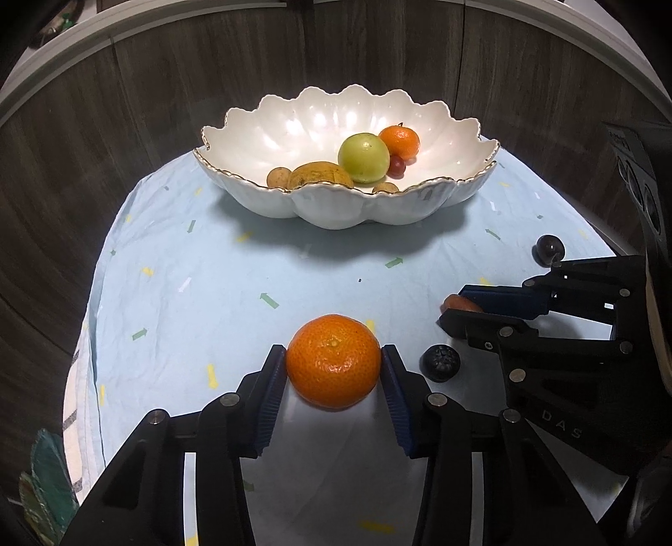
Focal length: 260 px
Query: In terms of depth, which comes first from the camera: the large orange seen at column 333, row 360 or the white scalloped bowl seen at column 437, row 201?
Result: the large orange
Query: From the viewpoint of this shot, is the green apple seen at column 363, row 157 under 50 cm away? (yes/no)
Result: yes
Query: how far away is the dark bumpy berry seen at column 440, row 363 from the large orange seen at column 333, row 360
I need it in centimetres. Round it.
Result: 6 cm
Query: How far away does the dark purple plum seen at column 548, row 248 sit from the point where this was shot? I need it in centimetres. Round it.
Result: 16 cm
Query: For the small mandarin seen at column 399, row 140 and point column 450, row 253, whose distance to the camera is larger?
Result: the small mandarin seen at column 399, row 140
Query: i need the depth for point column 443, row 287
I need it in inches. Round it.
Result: 6 in
